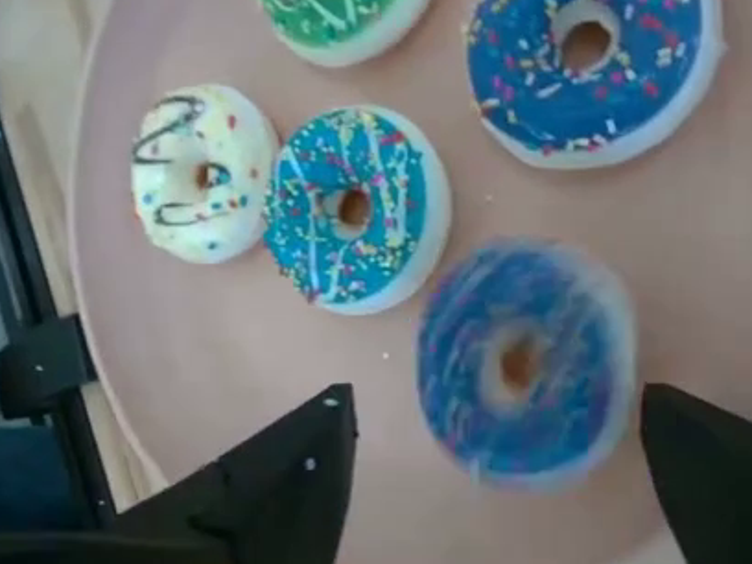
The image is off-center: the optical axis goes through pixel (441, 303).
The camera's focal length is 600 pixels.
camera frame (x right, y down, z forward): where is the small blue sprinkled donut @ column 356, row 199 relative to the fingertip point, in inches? -1.2, -1.7, 1.4
